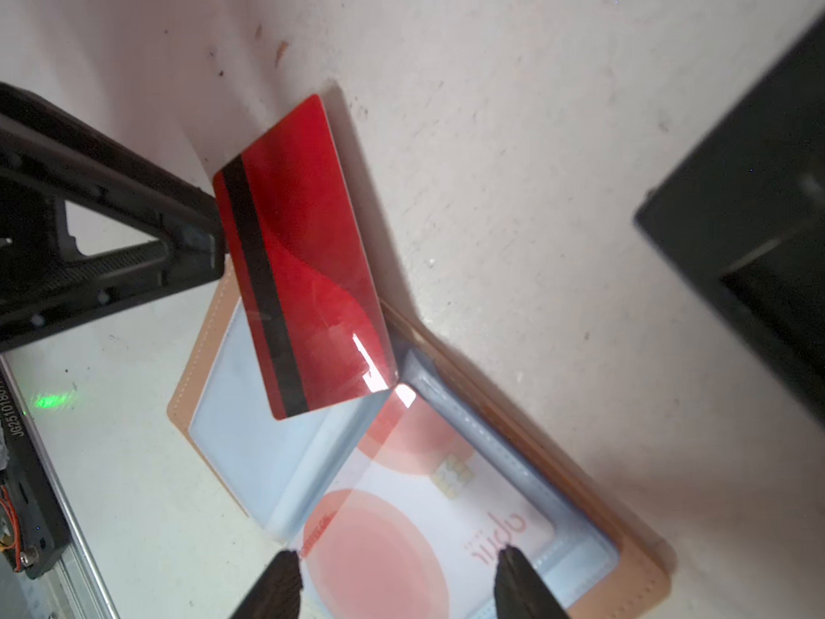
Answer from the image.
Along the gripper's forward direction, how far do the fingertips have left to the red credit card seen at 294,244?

About 7.1 centimeters.

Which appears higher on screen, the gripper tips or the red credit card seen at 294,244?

The red credit card seen at 294,244.

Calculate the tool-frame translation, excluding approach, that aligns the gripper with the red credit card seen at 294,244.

Left: 3.1 centimeters / up: 5.1 centimeters.

